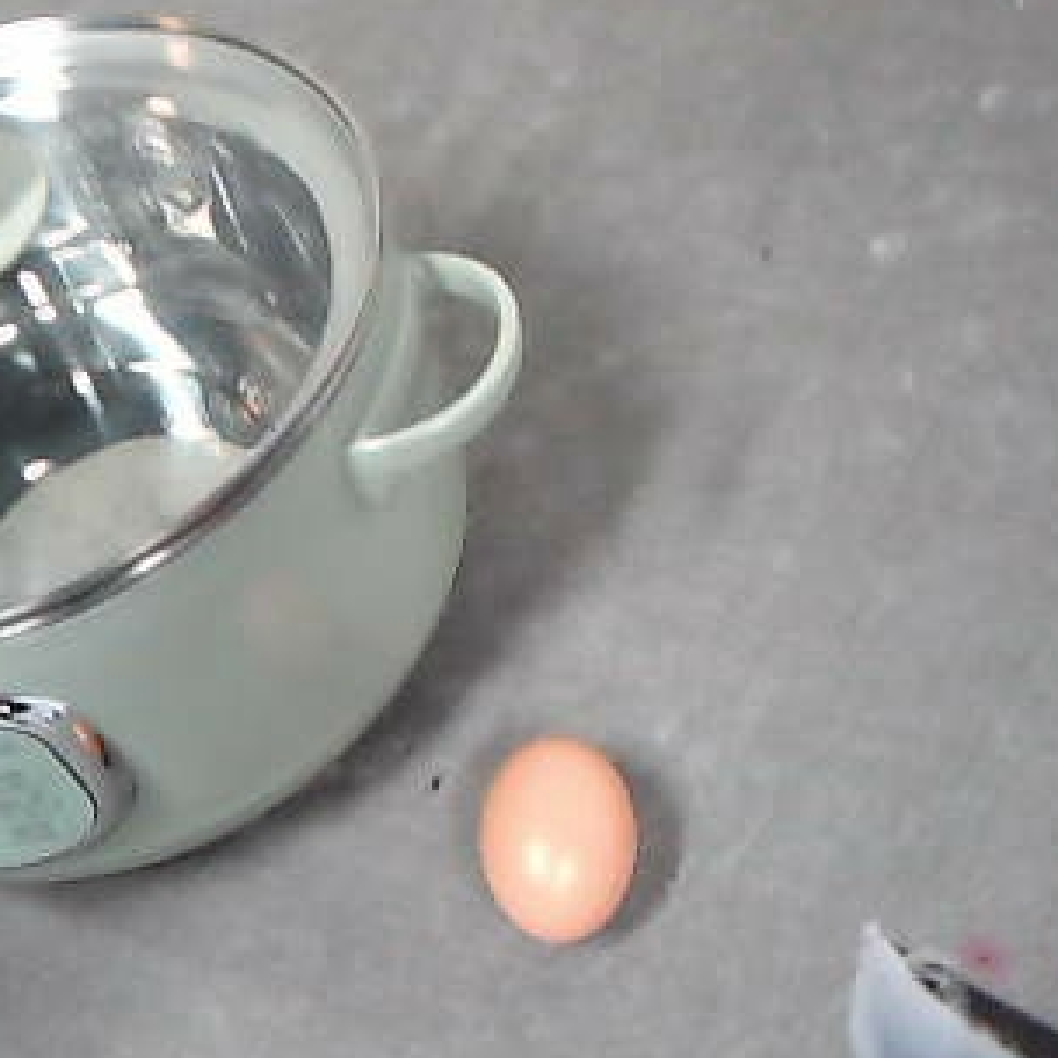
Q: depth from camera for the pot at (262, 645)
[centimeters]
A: It's 40.7 centimeters away.
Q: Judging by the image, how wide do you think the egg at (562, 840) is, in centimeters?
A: Around 4.4 centimeters across.
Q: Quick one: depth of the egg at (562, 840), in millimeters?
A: Estimated at 414 millimeters.
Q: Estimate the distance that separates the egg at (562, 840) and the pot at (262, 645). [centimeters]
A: About 9.4 centimeters.
